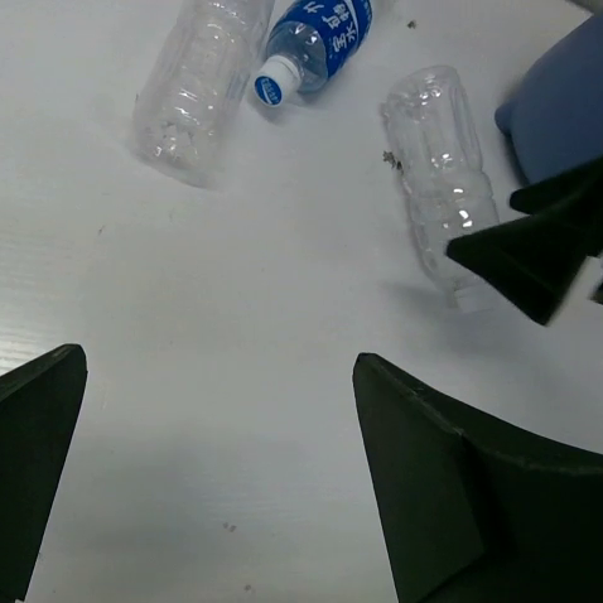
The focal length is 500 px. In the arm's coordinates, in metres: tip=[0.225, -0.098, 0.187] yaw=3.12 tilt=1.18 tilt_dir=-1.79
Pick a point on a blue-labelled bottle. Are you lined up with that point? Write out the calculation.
Blue-labelled bottle: pixel (319, 32)
Going straight down, the gripper lands at: (107, 395)
Gap right in the image ≈ 0.122 m
Gap up in the image ≈ 0.262 m
Image right, in the arm's axes = (cos(yaw), sin(yaw)) = (cos(3.12), sin(3.12)) = (-1.000, 0.022)
Image up, in the arm's axes = (-sin(yaw), cos(yaw)) = (-0.022, -1.000)
Move = gap right × image right + gap up × image up = 0.122 × (-1.000, 0.022) + 0.262 × (-0.022, -1.000) = (-0.128, -0.259) m
Goal = tip + move = (0.225, -0.098) + (-0.128, -0.259) = (0.097, -0.357) m
Distance to move = √((-0.128)² + (-0.259)²) = 0.289 m
Lined up (within 0.02 m)? 0.289 ≥ 0.02, so no
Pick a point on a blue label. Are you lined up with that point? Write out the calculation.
Blue label: pixel (269, 91)
Going straight down, the gripper lands at: (107, 395)
Gap right in the image ≈ 0.096 m
Gap up in the image ≈ 0.224 m
Image right, in the arm's axes = (cos(yaw), sin(yaw)) = (cos(3.12), sin(3.12)) = (-1.000, 0.022)
Image up, in the arm's axes = (-sin(yaw), cos(yaw)) = (-0.022, -1.000)
Move = gap right × image right + gap up × image up = 0.096 × (-1.000, 0.022) + 0.224 × (-0.022, -1.000) = (-0.101, -0.222) m
Goal = tip + move = (0.225, -0.098) + (-0.101, -0.222) = (0.124, -0.320) m
Distance to move = √((-0.101)² + (-0.222)²) = 0.244 m
Lined up (within 0.02 m)? 0.244 ≥ 0.02, so no
